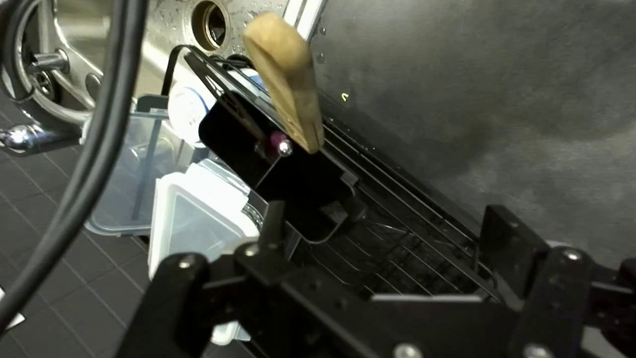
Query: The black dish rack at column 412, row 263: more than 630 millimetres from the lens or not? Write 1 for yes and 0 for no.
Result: 0
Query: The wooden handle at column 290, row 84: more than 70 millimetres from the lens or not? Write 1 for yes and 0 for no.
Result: 1
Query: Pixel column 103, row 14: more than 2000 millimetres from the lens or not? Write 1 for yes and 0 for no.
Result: 0
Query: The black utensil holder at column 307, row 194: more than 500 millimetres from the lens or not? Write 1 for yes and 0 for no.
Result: 0
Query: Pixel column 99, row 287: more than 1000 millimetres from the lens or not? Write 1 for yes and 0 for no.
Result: 0
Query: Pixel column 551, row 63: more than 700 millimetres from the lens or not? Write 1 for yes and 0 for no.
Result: 0
